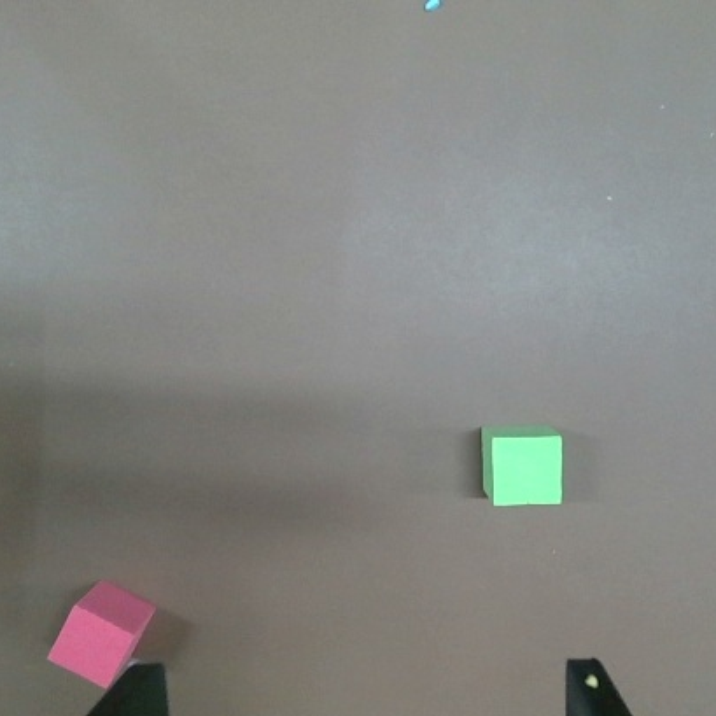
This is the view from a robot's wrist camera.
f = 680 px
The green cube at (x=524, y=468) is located 0.42 metres from the end effector's fingertips.
